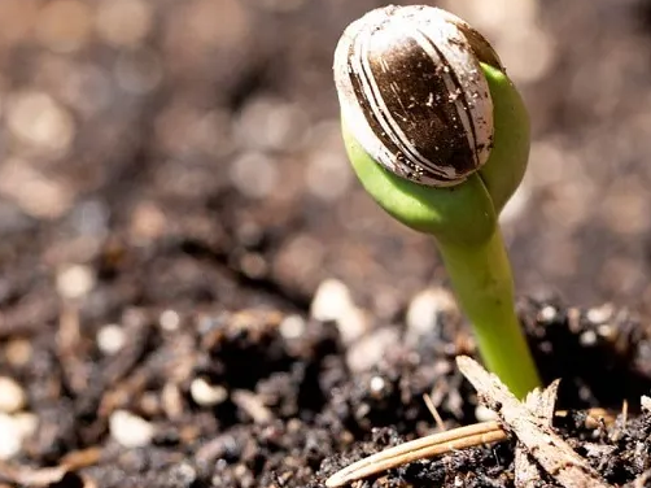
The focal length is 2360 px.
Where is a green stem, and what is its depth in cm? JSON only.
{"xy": [492, 310], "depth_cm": 14.6}
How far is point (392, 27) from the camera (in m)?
0.132
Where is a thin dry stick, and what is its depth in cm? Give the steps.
Pixel: (418, 451)
Edges: (324, 484), (505, 427)
Apparent span = √((505 − 324)² + (484 − 427)²) = 190 px
True span ≈ 1.2 cm
Depth = focal length × true span ÷ apparent span = 2360 × 1.2 ÷ 190 = 14.9 cm
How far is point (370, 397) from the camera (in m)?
0.152
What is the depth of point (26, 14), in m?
0.215
